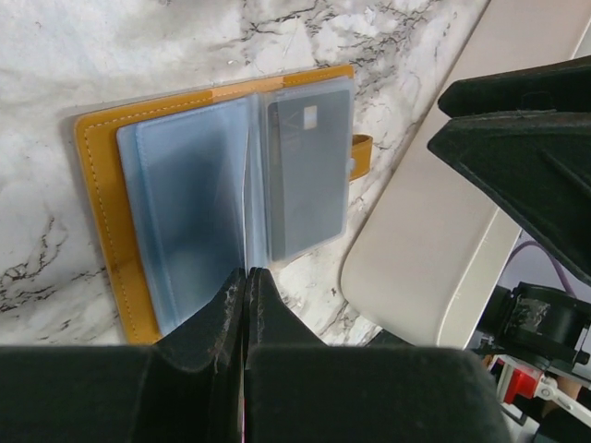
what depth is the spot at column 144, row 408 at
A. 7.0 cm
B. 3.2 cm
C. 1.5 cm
B
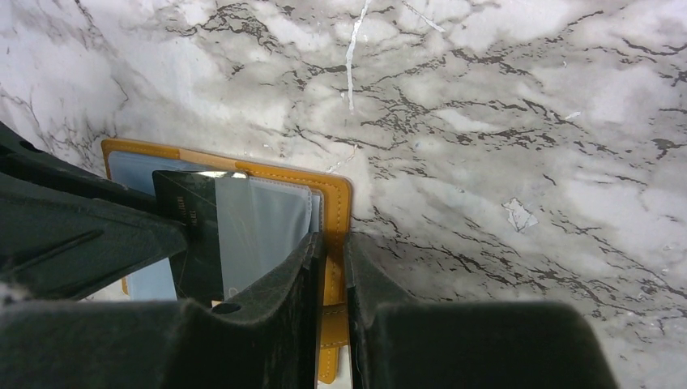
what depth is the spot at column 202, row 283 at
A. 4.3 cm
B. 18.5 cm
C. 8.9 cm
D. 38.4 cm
B
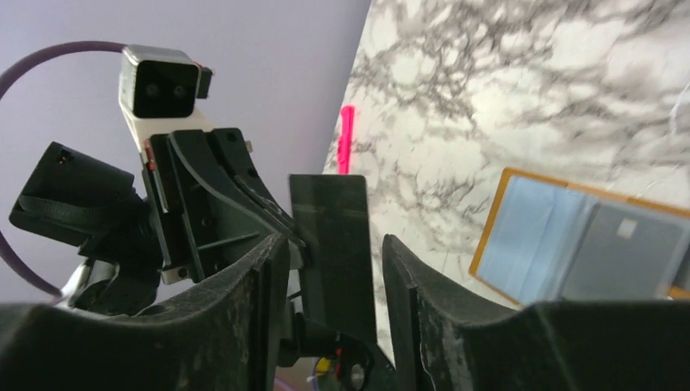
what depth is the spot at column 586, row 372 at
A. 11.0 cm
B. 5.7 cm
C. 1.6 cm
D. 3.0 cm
D
